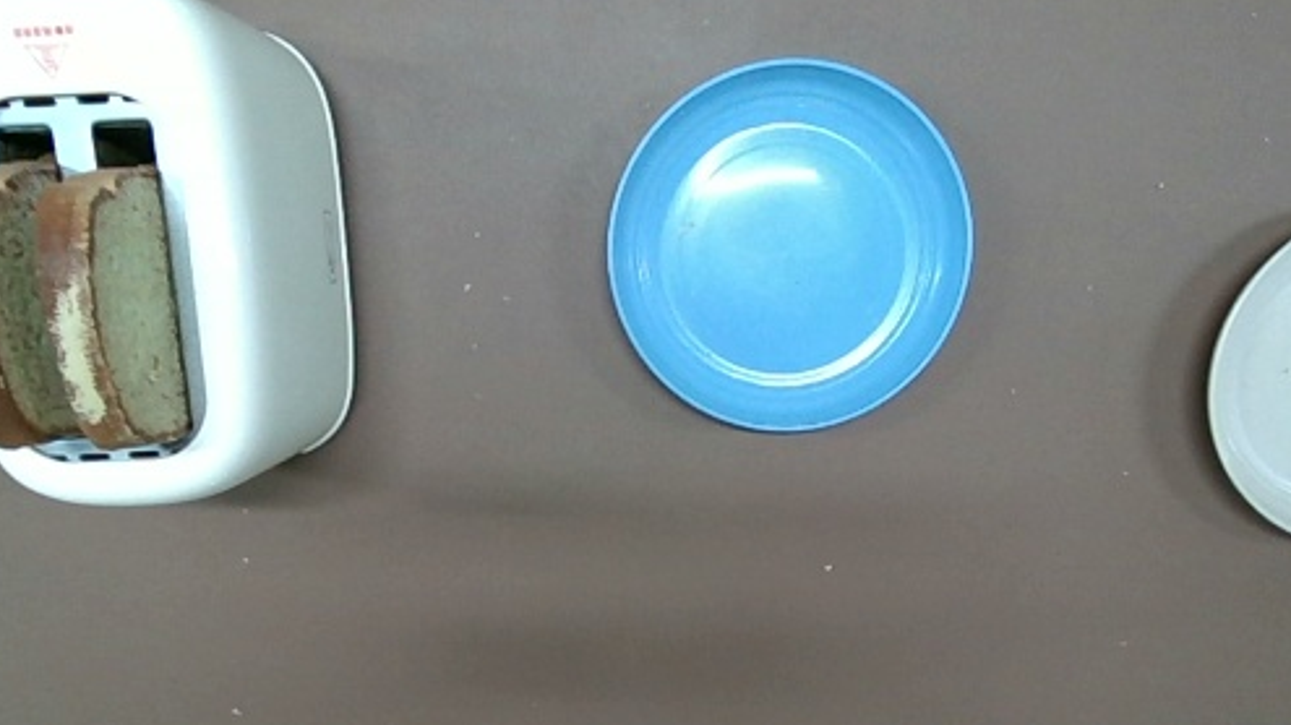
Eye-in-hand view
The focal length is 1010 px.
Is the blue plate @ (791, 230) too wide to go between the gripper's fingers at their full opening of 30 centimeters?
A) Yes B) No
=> B
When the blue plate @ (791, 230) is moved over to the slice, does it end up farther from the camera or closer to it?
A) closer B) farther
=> A
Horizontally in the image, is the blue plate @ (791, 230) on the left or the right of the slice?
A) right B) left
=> A
